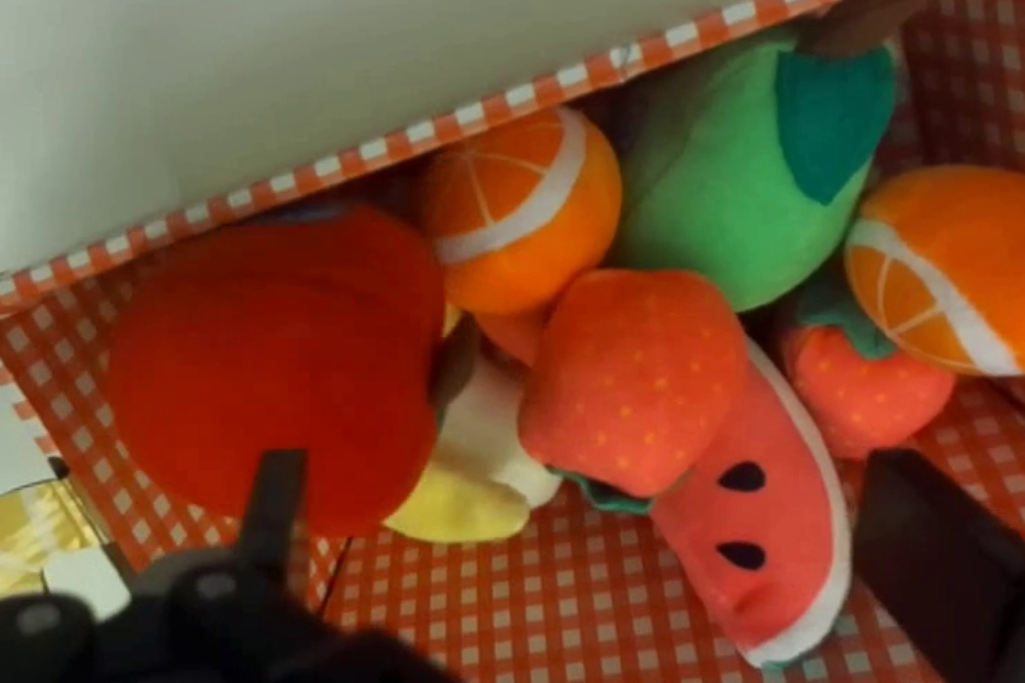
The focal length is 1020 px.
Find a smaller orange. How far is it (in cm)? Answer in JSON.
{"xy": [979, 270], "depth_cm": 22.6}
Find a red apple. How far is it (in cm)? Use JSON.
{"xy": [286, 356], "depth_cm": 20.1}
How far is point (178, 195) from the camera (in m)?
0.33
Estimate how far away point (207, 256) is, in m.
0.21
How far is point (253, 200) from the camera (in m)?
0.22
